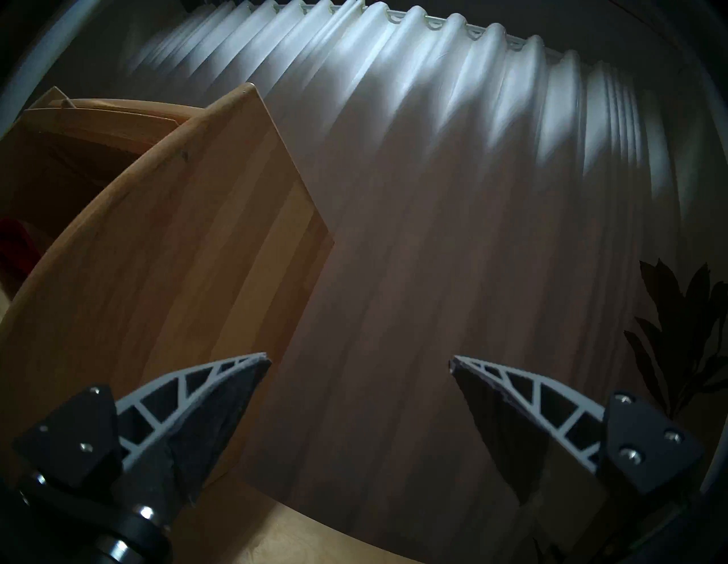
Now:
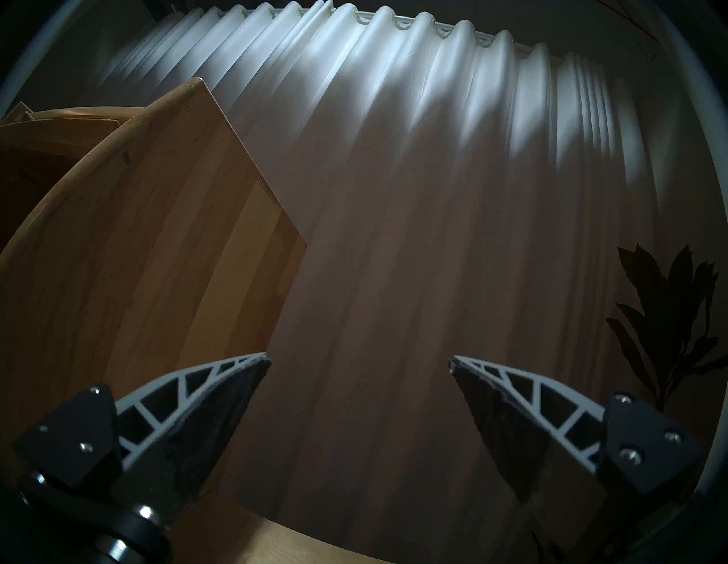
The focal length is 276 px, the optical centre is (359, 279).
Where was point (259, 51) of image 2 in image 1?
[291, 46]
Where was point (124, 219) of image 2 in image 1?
[181, 213]
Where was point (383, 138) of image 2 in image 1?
[410, 138]
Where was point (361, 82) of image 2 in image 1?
[391, 81]
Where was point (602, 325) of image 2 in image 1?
[619, 338]
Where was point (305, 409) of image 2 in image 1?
[319, 401]
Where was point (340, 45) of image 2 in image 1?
[371, 44]
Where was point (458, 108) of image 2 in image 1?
[487, 111]
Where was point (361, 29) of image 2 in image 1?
[392, 28]
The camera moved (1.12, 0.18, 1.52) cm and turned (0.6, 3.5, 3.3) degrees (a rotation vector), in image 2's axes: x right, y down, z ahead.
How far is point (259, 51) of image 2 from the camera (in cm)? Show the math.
Same point in image 1: (291, 46)
Lens distortion: too large to triangulate
Estimated depth ~ 131.7 cm
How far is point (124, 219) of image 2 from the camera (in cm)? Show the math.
Same point in image 1: (181, 213)
Lens distortion: too large to triangulate
Estimated depth ~ 13.6 cm
